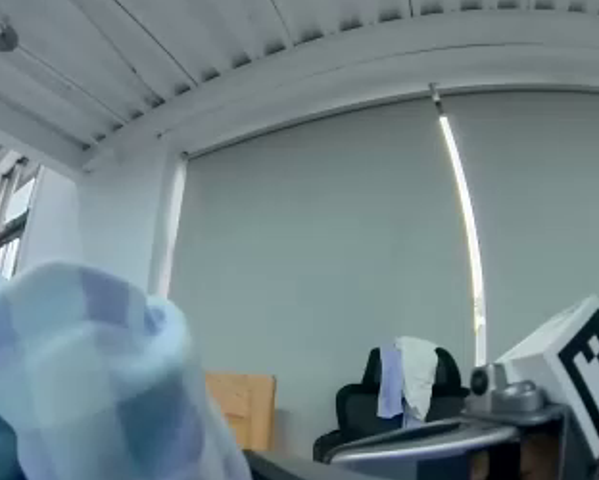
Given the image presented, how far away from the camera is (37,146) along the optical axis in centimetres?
182.8

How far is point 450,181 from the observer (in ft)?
5.183

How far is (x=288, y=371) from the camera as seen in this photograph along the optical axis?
1.390m

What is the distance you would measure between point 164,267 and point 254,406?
1094 millimetres

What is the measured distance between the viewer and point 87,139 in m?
2.190

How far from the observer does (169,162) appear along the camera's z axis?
6.634 feet

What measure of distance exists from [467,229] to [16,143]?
317.0 centimetres

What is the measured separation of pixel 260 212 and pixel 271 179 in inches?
9.13

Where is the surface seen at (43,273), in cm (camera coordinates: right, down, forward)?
(-5.4, 0.5, 4.6)

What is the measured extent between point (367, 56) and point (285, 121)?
2.123 ft

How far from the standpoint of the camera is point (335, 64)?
1.729 metres

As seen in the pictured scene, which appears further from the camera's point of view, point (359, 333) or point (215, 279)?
point (215, 279)

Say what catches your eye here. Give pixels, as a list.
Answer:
- cloth (71, 421)

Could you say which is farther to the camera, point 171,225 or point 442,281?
point 171,225

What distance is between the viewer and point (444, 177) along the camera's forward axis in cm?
159.4

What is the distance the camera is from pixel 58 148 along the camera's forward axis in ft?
6.652

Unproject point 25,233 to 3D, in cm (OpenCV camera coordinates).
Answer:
(-313.6, -25.8, 246.9)

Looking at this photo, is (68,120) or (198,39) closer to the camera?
(198,39)
